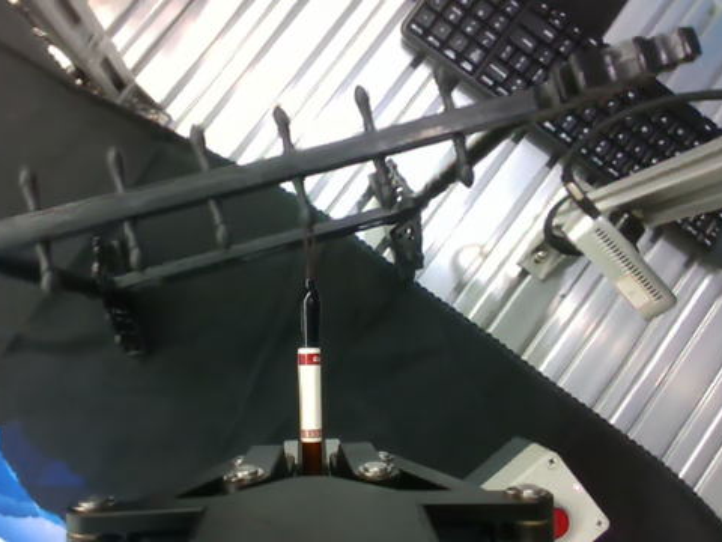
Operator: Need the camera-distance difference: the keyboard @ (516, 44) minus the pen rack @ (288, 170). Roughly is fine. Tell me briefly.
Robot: Just about 15 inches.
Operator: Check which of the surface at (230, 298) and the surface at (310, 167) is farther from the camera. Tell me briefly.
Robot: The surface at (230, 298) is more distant.
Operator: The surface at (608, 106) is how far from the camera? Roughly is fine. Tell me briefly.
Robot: The camera is 26 inches from the surface at (608, 106).
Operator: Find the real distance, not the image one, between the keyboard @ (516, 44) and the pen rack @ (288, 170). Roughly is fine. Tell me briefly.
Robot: They're about 18 inches apart.
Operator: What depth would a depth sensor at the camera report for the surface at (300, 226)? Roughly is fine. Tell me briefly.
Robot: The camera is 24 inches from the surface at (300, 226).
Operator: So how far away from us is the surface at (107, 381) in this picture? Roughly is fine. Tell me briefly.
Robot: Maybe 23 inches.
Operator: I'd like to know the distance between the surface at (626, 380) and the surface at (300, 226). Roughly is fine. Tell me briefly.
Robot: About 13 inches.
